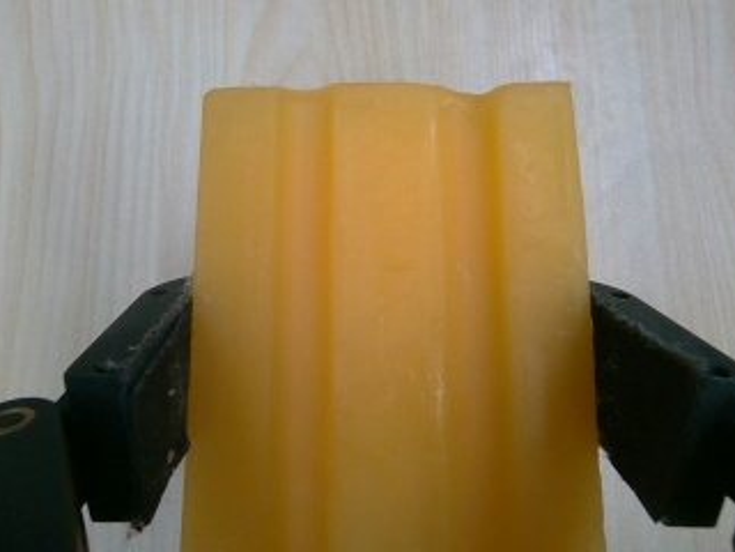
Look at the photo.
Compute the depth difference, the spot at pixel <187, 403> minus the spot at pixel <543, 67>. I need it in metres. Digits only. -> -0.117
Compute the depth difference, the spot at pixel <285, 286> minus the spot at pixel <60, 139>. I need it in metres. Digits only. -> -0.108
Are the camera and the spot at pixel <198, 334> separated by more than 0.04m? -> Yes
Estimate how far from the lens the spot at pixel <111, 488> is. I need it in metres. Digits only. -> 0.066
